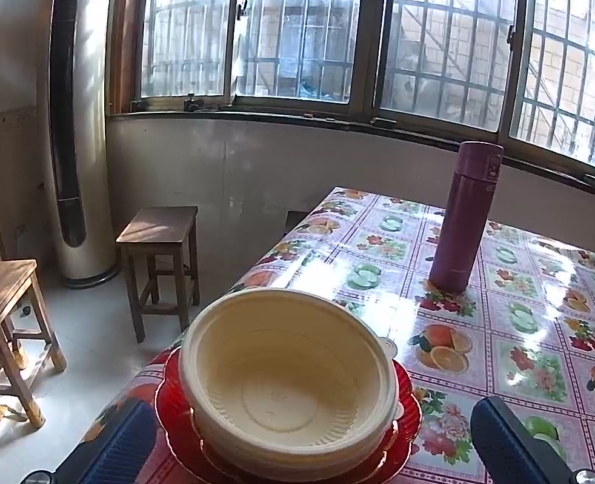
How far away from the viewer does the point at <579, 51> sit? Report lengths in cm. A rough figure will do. 120 centimetres
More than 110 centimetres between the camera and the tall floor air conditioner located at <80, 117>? yes
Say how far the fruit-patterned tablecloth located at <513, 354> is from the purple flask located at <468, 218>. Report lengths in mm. 196 millimetres
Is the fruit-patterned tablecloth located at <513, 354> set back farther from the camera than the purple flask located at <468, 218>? no
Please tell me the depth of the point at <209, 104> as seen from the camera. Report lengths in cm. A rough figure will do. 175 centimetres
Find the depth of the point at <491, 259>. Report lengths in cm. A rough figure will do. 65 centimetres
